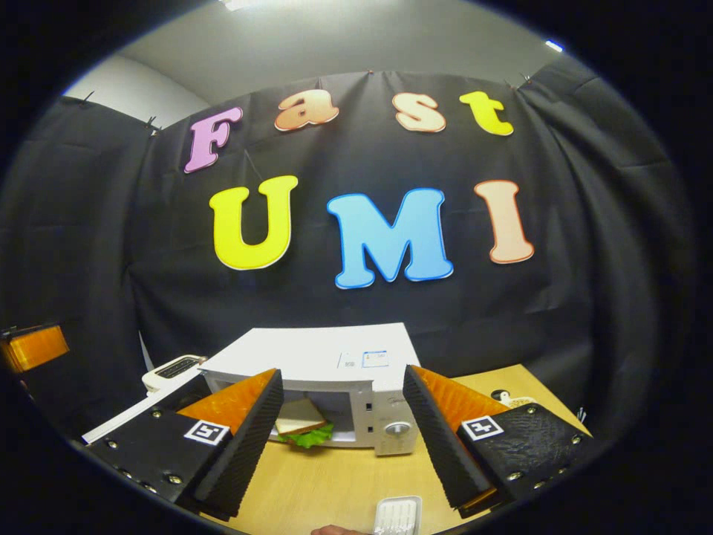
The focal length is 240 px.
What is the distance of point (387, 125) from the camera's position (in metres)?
0.671

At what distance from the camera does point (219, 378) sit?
0.336 metres

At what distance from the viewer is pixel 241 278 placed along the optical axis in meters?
0.672

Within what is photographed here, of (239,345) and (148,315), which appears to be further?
(148,315)

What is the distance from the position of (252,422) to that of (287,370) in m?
0.311

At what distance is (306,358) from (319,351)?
0.037 metres

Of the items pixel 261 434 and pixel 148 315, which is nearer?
pixel 261 434

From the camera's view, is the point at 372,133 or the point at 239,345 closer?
the point at 239,345

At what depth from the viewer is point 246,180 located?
26.33 inches

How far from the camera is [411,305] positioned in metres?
0.657

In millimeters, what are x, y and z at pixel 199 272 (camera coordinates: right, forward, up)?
(-525, 676, -16)

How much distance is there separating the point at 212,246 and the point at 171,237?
0.218 m

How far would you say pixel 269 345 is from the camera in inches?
18.32

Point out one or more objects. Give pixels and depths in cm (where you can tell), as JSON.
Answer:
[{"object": "sandwich", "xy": [301, 427], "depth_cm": 35.4}, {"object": "microwave", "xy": [316, 365], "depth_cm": 37.6}, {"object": "small dish", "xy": [506, 399], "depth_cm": 43.2}, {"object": "small white ridged tray", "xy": [396, 515]}, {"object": "table", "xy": [324, 484]}]

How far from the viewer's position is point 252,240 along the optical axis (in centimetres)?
67.2

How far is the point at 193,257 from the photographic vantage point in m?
0.676

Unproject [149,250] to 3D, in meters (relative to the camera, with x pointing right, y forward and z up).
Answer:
(-0.818, 0.680, 0.086)

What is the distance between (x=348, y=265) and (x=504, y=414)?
611 mm
